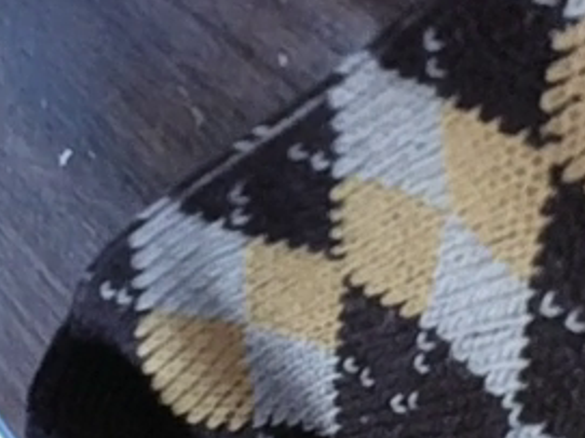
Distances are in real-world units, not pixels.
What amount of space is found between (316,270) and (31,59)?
68 mm

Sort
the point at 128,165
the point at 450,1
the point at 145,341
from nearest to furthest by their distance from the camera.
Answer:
1. the point at 450,1
2. the point at 145,341
3. the point at 128,165

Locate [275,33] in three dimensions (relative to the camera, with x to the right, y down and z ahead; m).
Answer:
(-0.002, -0.020, 0.078)

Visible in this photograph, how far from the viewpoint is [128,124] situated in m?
0.099

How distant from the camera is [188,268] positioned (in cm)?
7.5

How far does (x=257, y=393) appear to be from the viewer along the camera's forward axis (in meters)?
0.076

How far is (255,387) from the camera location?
0.076m

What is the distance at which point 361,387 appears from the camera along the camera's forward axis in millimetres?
71

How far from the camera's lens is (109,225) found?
108 millimetres

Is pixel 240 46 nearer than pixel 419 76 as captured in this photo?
No

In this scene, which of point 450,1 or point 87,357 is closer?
point 450,1

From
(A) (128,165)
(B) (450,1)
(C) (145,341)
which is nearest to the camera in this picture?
(B) (450,1)

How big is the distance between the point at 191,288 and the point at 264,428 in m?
0.017

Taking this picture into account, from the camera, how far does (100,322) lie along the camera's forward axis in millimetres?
77

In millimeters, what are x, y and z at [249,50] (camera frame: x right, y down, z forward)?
(-5, -19, 81)

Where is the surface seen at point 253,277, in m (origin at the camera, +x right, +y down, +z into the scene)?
(-0.004, 0.006, 0.073)

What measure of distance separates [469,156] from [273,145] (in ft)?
0.064

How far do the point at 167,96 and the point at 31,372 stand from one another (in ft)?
0.250

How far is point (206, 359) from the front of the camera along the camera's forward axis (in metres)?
0.076

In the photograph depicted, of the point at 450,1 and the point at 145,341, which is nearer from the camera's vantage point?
the point at 450,1

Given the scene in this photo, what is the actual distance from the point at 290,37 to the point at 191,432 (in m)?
0.045

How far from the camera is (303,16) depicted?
0.075 metres

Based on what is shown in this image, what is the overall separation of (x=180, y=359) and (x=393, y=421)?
0.076ft
